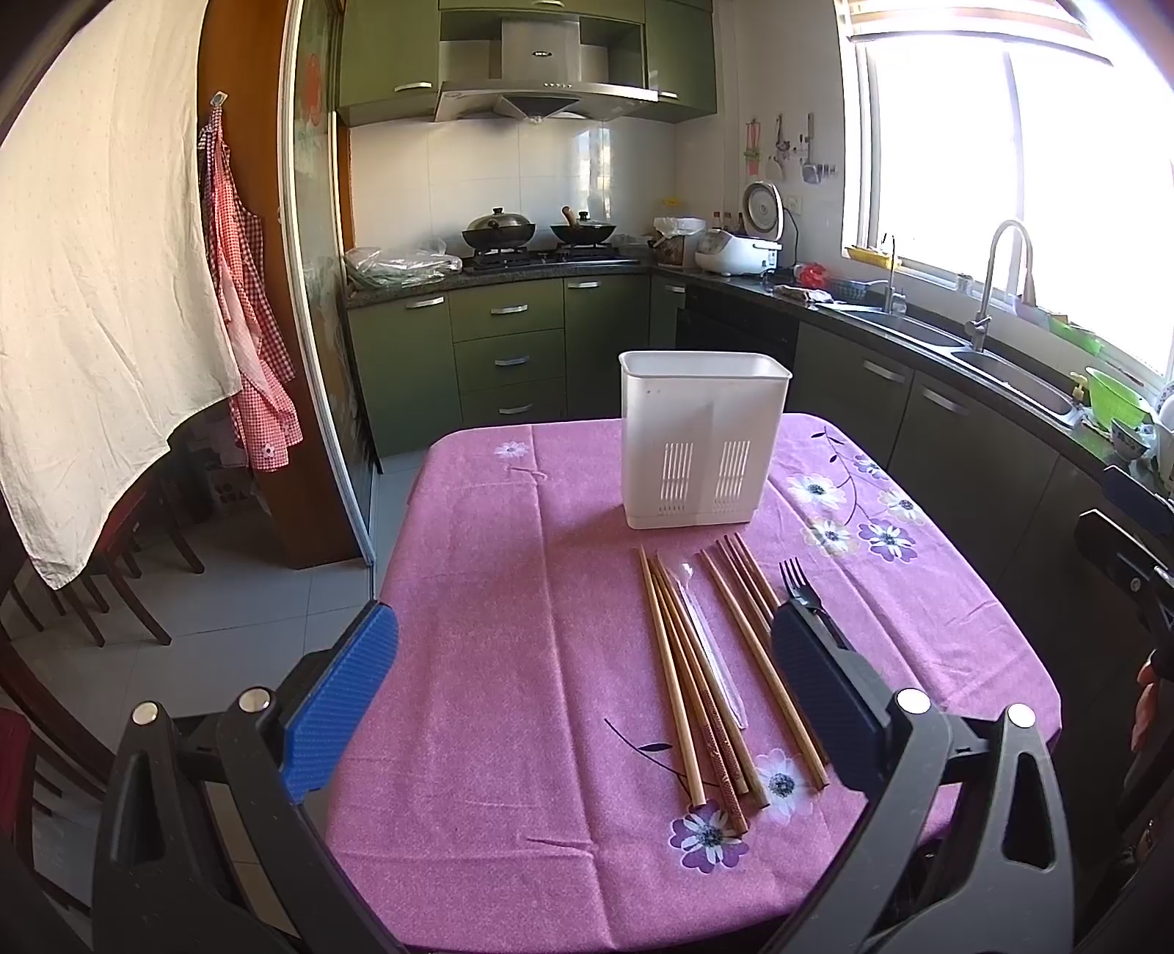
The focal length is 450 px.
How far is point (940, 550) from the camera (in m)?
0.376
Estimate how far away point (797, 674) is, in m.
0.089
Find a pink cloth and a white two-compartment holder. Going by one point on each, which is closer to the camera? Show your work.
Pink cloth: at (495, 816), depth ≈ 20.8 cm
White two-compartment holder: at (698, 412), depth ≈ 35.9 cm
Comparison: 20.8 < 35.9
Answer: pink cloth
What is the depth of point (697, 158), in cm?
189.9
